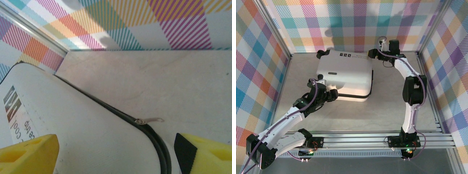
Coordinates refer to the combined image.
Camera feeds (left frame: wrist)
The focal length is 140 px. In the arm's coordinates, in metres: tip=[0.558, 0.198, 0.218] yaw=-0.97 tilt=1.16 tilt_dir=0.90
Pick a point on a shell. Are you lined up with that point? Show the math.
Shell: pixel (80, 134)
Where the gripper would land if it went straight down: (186, 167)
Gap right in the image ~ -0.039 m
Gap up in the image ~ 0.012 m
Image right, in the arm's axes = (cos(yaw), sin(yaw)) = (cos(-0.97), sin(-0.97)) = (0.565, -0.825)
Image up, in the arm's axes = (-sin(yaw), cos(yaw)) = (0.825, 0.565)
Move = gap right * image right + gap up * image up = -0.039 * (0.565, -0.825) + 0.012 * (0.825, 0.565) = (-0.012, 0.039) m
Goal = tip + move = (0.558, 0.198) + (-0.012, 0.039) = (0.546, 0.237) m
Distance to move = sqrt((-0.012)**2 + 0.039**2) = 0.041 m
Lined up (within 0.02 m)? 0.041 >= 0.02, so no
